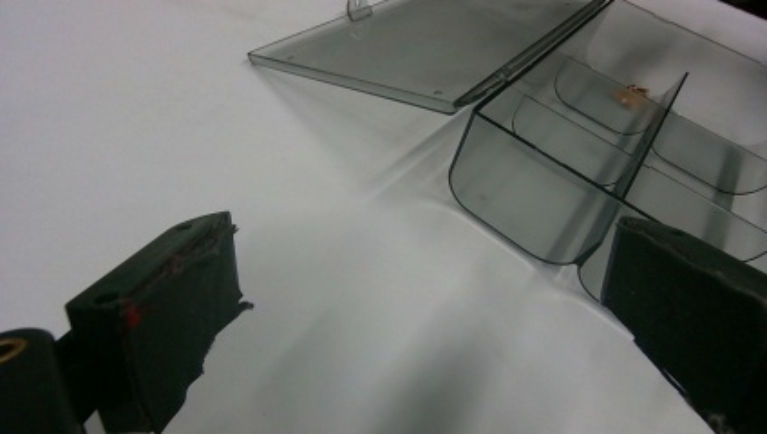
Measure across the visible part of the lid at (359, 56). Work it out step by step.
Actual size ≈ 14.8 cm
Edges: (250, 56), (541, 56)
Size in pixels = 541 - 250 = 291 px
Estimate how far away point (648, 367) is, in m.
0.138
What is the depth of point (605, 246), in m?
0.136
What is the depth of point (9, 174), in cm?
14.3
